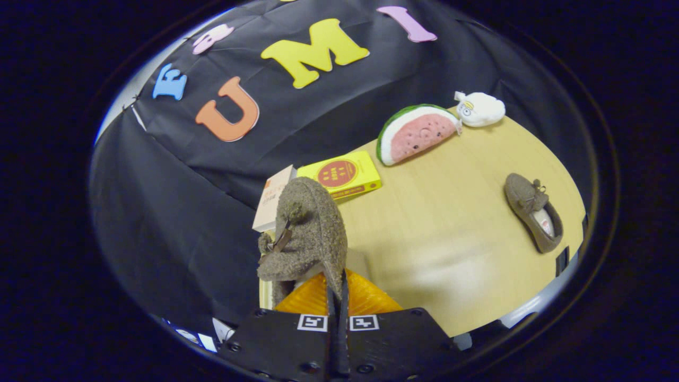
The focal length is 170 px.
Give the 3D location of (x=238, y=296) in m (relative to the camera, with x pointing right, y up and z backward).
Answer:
(-0.625, -0.702, -0.671)

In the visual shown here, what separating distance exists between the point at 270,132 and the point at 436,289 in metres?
0.894

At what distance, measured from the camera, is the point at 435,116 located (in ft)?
1.344

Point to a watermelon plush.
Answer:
[417,132]

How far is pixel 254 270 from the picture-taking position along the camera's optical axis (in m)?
0.845

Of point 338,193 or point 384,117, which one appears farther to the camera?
point 384,117

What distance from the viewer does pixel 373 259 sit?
1.257 ft

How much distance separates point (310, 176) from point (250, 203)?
2.216 feet

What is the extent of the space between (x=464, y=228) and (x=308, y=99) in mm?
754

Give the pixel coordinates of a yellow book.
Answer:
(342, 174)

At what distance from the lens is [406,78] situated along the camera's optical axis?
1.771ft

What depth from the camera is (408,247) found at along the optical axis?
0.355 m

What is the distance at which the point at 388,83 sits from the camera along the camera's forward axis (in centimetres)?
56.2

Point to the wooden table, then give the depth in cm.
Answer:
[445,239], 31.7 cm

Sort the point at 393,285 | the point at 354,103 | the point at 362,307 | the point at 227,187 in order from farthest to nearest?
the point at 227,187
the point at 354,103
the point at 393,285
the point at 362,307

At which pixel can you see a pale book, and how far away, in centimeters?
(271, 200), 58.8 centimeters

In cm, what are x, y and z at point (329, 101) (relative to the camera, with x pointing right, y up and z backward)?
(-6.5, 45.0, -62.5)

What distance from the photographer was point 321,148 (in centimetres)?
80.5

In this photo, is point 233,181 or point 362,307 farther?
point 233,181

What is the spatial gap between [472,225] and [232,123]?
101.9 centimetres

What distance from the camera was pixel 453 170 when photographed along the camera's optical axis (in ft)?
1.352
